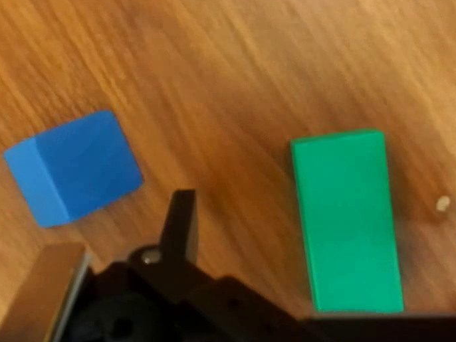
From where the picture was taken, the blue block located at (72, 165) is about 157mm away.
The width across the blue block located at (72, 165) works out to 38mm.
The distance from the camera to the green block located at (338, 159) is 154mm.
